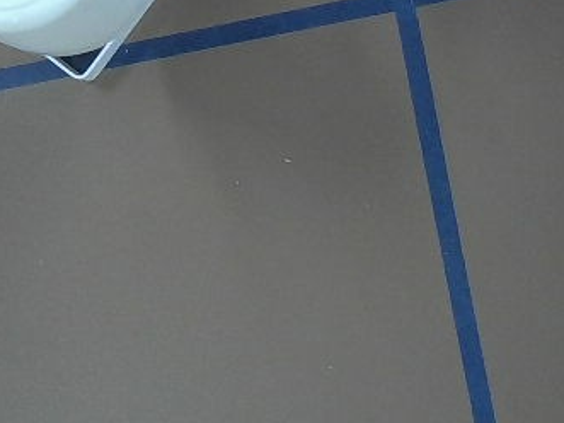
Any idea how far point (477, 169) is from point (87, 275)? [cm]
19.1 cm or so.
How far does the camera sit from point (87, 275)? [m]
Looks like 0.381 m.
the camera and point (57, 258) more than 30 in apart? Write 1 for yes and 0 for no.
0
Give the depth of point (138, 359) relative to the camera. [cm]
Maybe 38.4 cm.
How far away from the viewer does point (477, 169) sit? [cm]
That's 36.8 cm.
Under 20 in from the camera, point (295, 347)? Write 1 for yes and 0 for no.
1
